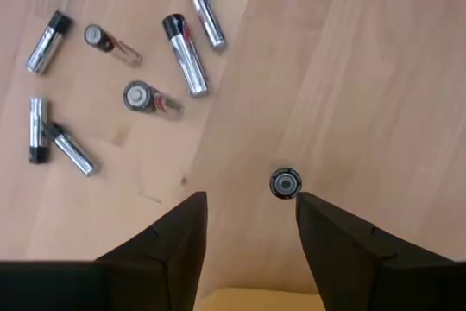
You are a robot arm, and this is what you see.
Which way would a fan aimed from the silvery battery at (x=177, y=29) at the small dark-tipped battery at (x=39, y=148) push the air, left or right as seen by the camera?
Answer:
Left.
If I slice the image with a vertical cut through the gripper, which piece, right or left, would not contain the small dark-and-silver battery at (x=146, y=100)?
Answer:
Right.
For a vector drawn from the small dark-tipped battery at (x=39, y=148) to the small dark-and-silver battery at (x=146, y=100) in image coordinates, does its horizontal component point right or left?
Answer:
Right.
